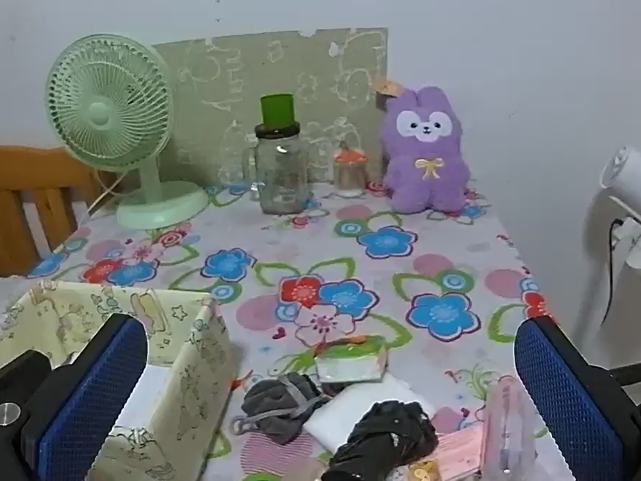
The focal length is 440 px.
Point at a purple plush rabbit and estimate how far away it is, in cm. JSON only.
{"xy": [427, 171], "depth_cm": 68.2}
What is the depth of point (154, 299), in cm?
35.7
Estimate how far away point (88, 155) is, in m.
0.61
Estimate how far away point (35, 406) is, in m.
0.07
